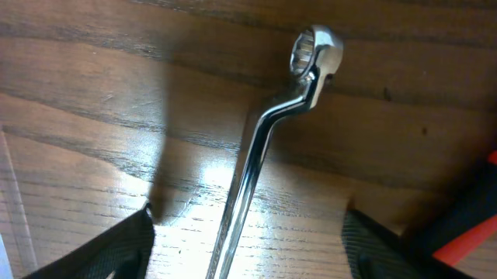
Operator: Measure the gap from the fingertips to the wrench. (in cm) Leave out the unit.
Robot: 6.9
